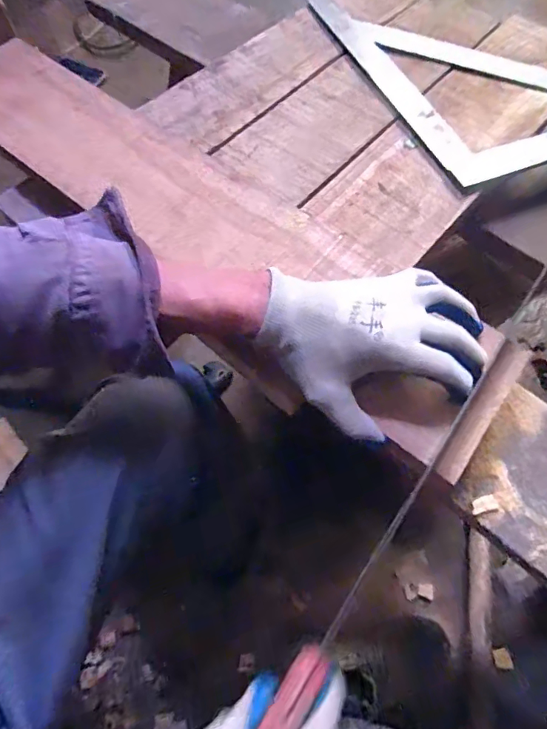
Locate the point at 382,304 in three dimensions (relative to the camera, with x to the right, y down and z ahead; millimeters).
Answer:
(83, -48, 356)

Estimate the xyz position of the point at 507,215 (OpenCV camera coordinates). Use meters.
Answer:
(0.263, -0.170, 0.506)

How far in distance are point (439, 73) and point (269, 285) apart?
1.485 ft

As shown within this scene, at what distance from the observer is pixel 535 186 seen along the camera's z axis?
20.43 inches

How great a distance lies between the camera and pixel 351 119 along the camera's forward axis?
21.55 inches

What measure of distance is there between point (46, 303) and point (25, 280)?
0.02 metres

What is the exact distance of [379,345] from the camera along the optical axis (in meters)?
0.34

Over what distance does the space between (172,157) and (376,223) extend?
223mm

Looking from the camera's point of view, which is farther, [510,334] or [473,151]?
[510,334]

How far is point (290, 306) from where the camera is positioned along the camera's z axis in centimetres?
35.7

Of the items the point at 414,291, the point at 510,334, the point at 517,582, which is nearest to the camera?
the point at 414,291

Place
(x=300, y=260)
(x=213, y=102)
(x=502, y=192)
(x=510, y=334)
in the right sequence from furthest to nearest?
(x=510, y=334), (x=213, y=102), (x=502, y=192), (x=300, y=260)

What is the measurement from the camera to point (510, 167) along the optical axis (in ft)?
1.68

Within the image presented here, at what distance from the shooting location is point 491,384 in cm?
37.1

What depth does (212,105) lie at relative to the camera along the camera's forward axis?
0.56 meters

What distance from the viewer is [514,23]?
62.6 centimetres

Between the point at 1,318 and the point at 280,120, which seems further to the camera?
the point at 280,120

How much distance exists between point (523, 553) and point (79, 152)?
557 mm

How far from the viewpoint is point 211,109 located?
1.825ft

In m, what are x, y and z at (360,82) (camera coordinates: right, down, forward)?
(0.113, -0.371, 0.581)

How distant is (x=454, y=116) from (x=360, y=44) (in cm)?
17.3

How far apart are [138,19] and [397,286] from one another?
651 mm
